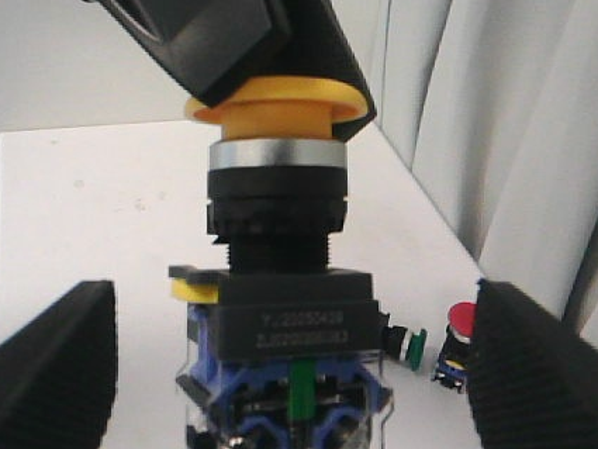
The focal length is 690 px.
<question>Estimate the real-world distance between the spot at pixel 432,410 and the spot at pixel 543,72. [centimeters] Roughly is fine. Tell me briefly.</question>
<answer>Close to 31 centimetres.</answer>
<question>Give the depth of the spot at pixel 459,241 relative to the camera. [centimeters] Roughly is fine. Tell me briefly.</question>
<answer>That's 79 centimetres.</answer>
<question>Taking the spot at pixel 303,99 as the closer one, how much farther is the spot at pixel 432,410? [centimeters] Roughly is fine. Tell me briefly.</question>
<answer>Looks like 49 centimetres.</answer>
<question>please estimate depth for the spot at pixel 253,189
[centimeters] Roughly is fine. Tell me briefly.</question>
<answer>13 centimetres, roughly.</answer>
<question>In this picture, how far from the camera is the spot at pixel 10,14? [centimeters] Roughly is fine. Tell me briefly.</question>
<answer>It's 73 centimetres away.</answer>
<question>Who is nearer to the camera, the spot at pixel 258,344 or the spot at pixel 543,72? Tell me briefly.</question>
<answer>The spot at pixel 258,344 sits closer.</answer>
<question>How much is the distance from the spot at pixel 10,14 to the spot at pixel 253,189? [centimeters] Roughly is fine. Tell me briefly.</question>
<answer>71 centimetres</answer>
